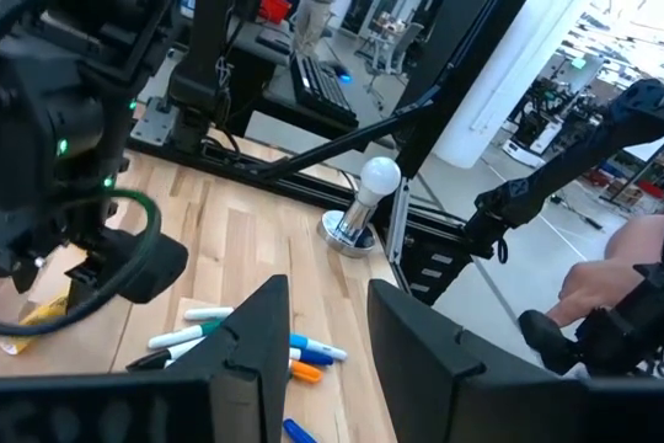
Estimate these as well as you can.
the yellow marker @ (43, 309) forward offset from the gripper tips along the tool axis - 19.5 cm
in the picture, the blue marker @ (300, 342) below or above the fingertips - below
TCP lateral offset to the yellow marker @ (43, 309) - left: 22.8 cm
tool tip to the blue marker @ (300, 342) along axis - 26.2 cm
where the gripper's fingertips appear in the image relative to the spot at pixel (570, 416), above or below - above
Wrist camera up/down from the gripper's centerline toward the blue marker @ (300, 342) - down
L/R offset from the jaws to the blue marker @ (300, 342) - left: 0.8 cm
